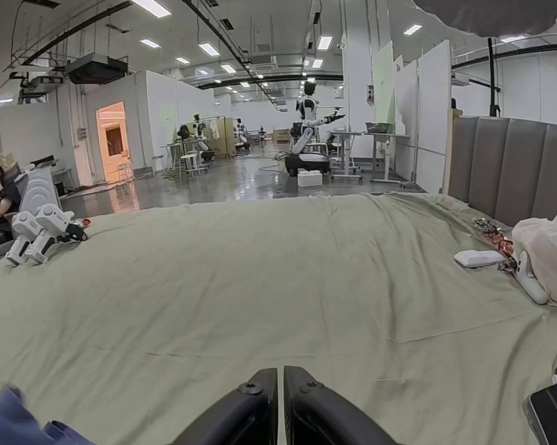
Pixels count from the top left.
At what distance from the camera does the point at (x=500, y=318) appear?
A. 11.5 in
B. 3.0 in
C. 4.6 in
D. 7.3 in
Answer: A
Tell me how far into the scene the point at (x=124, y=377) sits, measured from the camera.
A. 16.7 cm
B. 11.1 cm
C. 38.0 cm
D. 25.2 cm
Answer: D
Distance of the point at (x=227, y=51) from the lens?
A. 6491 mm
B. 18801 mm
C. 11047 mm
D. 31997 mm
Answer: A
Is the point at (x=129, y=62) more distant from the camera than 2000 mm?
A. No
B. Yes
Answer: B
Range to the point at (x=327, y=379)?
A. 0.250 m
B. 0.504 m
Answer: A
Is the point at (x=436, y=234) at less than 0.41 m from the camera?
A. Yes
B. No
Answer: B
